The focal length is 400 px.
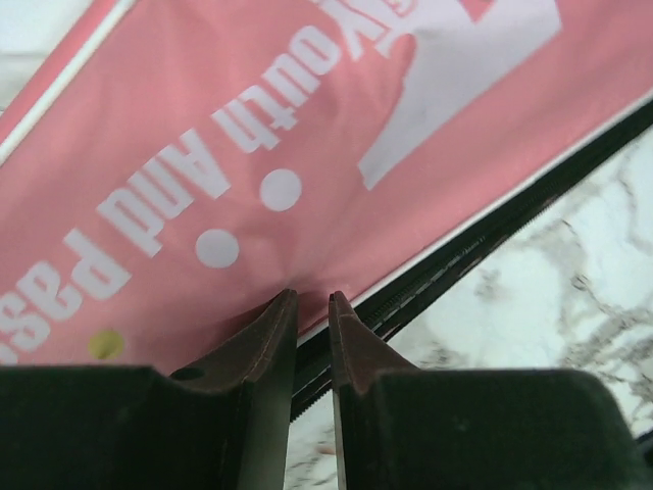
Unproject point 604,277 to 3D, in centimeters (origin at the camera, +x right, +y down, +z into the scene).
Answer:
(15.1, 1.5, 21.7)

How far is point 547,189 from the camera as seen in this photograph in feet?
0.632

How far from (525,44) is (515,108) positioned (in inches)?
0.96

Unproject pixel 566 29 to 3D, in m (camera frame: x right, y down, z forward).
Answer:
(0.095, -0.089, 0.159)

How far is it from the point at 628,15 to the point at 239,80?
0.162 metres

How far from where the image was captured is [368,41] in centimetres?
14.0

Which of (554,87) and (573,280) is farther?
(573,280)

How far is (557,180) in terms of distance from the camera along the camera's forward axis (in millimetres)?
194

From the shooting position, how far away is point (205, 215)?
0.141 m

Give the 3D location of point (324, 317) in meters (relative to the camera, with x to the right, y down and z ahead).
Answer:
(-0.002, 0.027, 0.162)

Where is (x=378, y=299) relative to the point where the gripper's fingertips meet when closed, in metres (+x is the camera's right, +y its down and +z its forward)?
(0.028, 0.003, 0.024)

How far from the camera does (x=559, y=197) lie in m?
0.196

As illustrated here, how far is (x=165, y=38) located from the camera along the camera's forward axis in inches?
4.94

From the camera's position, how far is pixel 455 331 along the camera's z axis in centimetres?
19.0

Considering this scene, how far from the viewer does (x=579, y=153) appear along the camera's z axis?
19.6cm

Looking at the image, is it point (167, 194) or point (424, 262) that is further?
point (424, 262)

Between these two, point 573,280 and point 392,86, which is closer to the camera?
point 392,86

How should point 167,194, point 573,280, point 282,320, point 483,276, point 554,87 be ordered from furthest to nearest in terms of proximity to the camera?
point 573,280 → point 483,276 → point 554,87 → point 167,194 → point 282,320

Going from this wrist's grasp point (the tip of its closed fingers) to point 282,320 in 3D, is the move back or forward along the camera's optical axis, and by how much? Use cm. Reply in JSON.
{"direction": "back", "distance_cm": 3.6}

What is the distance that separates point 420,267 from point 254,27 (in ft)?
0.373

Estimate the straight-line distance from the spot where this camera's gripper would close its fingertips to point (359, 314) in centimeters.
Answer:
3.2

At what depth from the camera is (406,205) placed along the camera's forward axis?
6.39 inches

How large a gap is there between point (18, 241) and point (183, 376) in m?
0.091

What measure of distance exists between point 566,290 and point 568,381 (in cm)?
20.5

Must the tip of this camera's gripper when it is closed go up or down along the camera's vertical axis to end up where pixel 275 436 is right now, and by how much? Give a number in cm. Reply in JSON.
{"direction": "down", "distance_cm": 2.5}

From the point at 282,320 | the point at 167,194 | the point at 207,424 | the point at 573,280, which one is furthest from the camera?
the point at 573,280
